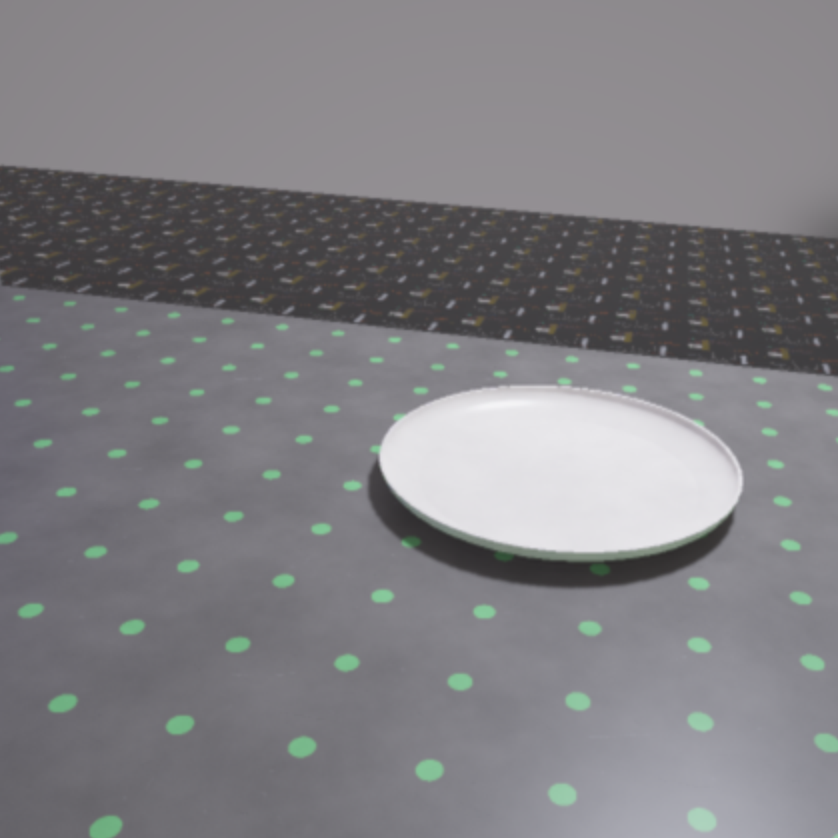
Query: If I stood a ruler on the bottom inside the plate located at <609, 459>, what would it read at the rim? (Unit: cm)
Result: 1.7
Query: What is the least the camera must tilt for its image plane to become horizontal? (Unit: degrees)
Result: 65
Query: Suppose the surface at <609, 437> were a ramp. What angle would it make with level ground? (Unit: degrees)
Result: 1
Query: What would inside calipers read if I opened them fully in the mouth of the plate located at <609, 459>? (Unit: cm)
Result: 23.5
